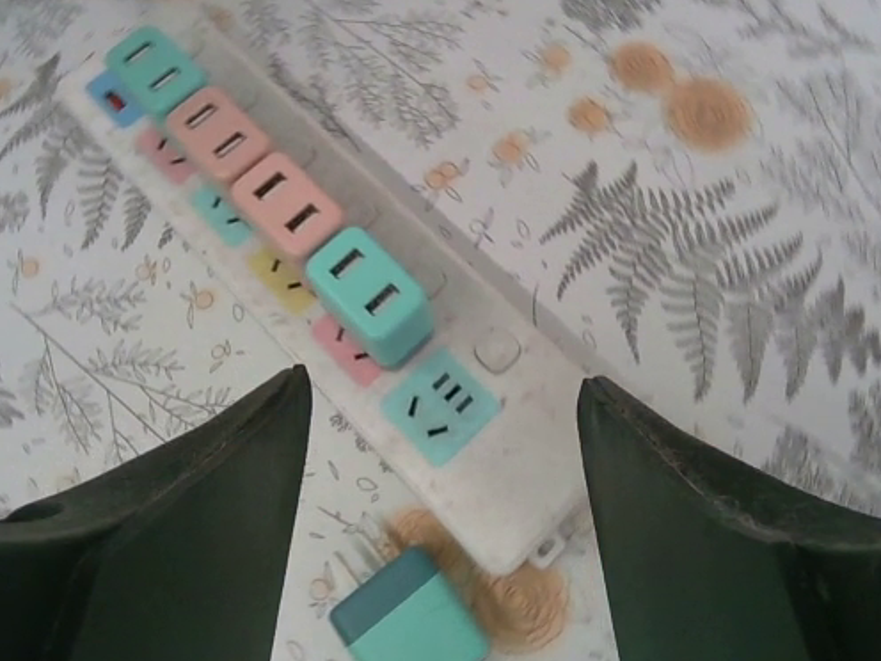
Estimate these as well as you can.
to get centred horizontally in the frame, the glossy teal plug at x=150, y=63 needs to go right.
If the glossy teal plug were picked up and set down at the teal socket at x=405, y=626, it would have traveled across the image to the right.
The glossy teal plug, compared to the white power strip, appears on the left side in the image.
